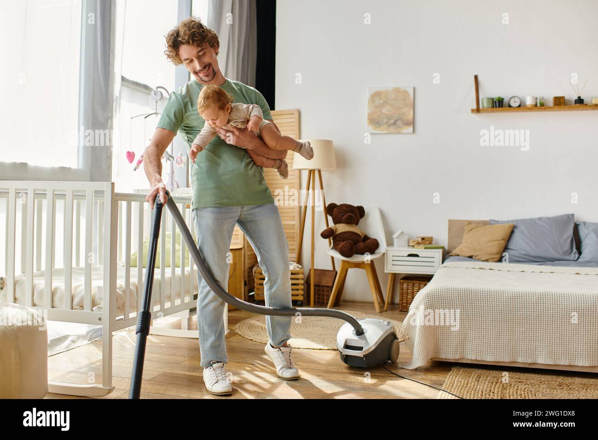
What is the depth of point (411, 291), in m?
3.695
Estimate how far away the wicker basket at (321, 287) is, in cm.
399.6
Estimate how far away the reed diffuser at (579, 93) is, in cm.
364.5
